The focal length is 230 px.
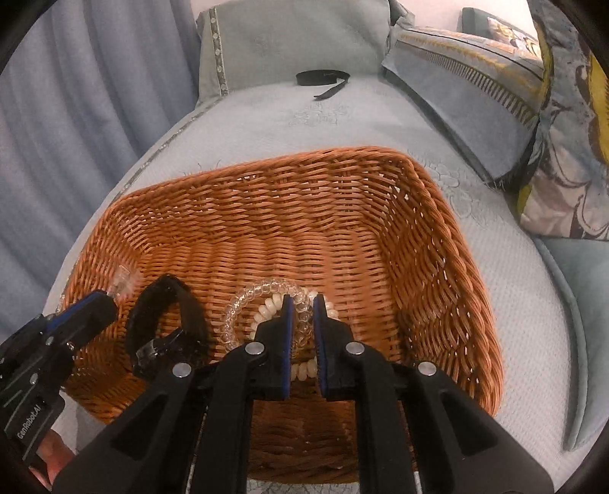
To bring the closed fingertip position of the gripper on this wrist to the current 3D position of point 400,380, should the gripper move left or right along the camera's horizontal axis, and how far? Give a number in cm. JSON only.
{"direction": "right", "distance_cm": 3.2}

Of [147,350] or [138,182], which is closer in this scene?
[147,350]

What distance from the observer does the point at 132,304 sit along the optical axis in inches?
6.59

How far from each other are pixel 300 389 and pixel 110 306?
0.120 m

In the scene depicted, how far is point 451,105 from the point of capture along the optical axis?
0.314 meters

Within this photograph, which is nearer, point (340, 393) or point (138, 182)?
point (340, 393)

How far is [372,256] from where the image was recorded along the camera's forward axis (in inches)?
6.70

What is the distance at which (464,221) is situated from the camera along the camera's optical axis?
8.05 inches

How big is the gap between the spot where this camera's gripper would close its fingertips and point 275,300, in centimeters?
1.9

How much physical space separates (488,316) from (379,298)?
0.256 feet

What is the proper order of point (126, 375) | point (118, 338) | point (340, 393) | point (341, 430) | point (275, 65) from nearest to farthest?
point (340, 393) < point (341, 430) < point (126, 375) < point (118, 338) < point (275, 65)

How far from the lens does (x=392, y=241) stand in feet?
0.532

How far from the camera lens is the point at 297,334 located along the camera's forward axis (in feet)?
0.385

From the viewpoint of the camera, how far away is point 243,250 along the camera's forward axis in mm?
189

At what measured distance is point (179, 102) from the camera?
28.31 inches

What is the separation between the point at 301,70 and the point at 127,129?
643 millimetres

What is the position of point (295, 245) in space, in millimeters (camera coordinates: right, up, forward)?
(-6, 2, 185)

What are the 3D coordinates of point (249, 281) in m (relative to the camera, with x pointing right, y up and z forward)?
(-0.039, -0.025, 0.168)

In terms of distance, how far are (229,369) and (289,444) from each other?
6.2 cm

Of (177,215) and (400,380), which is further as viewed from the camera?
(177,215)

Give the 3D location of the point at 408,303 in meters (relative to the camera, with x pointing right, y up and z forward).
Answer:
(0.066, -0.035, 0.134)

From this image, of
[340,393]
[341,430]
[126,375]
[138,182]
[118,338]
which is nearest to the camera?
[340,393]

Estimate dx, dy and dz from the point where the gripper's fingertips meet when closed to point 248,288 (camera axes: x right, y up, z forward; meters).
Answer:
(-0.034, 0.012, 0.008)

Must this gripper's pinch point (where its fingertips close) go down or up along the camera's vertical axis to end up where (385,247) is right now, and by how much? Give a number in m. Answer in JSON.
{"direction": "up", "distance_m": 0.036}

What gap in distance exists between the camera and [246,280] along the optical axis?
0.553ft

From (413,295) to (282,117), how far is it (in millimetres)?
417

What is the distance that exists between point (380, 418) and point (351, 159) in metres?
0.160
